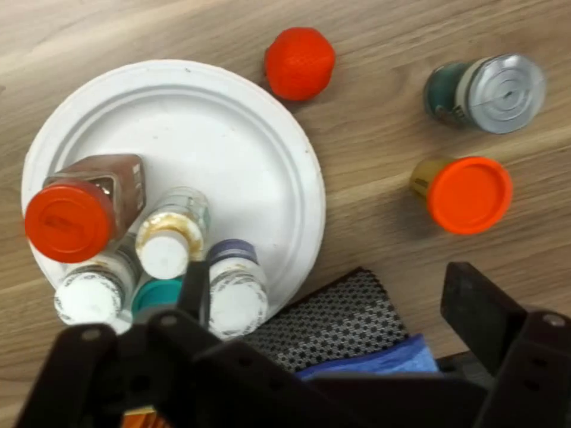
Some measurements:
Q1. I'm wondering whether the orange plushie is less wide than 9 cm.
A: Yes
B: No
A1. A: Yes

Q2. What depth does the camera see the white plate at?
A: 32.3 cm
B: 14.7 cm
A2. A: 32.3 cm

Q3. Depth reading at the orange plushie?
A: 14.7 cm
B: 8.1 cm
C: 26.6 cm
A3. C: 26.6 cm

